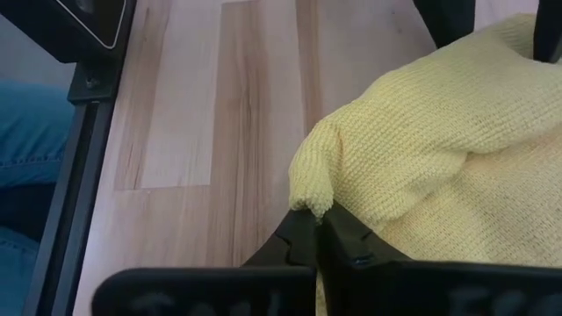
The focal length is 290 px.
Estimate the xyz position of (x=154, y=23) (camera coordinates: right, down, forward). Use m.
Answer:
(-0.076, -0.081, 0.170)

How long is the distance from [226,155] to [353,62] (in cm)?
8.2

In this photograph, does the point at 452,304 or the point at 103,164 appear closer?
the point at 452,304

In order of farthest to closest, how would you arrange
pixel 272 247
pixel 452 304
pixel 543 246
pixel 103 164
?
pixel 103 164, pixel 543 246, pixel 272 247, pixel 452 304

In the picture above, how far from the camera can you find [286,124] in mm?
138

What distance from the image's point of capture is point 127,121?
0.476 feet

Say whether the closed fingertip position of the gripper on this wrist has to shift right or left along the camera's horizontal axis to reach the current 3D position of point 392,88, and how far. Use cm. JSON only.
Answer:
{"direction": "right", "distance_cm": 3.5}

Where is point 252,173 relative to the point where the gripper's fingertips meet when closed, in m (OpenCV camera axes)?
(-0.024, -0.012, 0.021)

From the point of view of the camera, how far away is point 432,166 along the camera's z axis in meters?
0.11

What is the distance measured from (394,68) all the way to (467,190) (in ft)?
0.23

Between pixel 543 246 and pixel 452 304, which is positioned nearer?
pixel 452 304

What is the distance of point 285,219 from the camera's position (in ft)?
0.28

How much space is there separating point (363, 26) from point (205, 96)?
0.312 feet

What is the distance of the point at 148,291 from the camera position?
3.6 cm

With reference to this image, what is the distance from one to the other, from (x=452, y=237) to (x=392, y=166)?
36mm

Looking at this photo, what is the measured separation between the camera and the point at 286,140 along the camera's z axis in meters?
0.14

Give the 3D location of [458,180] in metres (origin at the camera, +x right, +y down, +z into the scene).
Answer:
(0.072, 0.009, 0.115)

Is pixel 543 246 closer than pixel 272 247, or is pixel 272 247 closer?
pixel 272 247

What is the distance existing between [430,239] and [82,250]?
145 millimetres

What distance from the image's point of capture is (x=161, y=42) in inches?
6.44

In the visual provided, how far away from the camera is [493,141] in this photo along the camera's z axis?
0.11 m

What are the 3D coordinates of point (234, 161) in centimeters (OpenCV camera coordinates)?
(-2.2, 0.1, 13.3)

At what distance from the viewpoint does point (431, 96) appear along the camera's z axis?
115mm

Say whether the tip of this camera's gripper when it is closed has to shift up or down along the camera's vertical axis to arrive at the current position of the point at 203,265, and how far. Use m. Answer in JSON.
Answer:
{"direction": "down", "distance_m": 0.025}

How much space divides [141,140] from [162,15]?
85 millimetres

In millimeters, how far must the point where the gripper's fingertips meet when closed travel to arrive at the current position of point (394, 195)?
32

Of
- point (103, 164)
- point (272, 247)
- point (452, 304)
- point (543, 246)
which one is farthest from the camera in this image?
point (103, 164)
